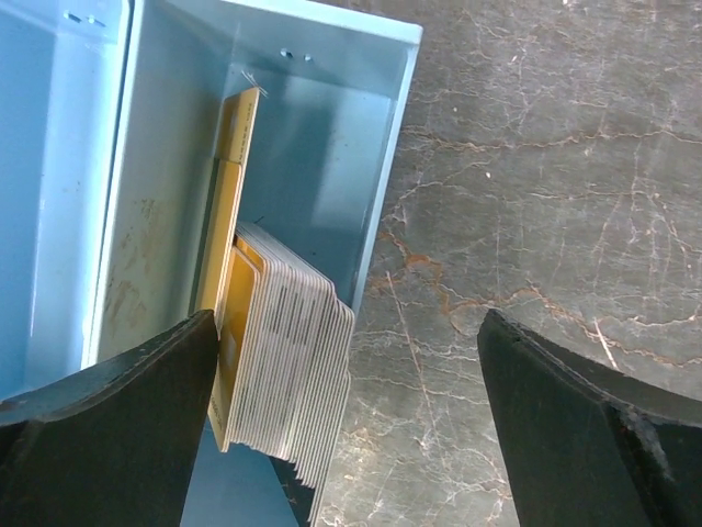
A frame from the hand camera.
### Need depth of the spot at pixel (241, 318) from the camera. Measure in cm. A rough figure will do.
The camera is 13 cm from the spot at pixel (241, 318).

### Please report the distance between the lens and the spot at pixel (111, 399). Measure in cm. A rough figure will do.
Depth: 8 cm.

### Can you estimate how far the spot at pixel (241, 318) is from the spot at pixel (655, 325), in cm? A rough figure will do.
Somewhere around 17 cm.

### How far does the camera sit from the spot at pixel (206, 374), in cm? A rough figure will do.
Roughly 13 cm.

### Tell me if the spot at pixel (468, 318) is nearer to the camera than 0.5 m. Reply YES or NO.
YES

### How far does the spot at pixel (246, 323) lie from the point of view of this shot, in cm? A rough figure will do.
I'd estimate 13 cm.

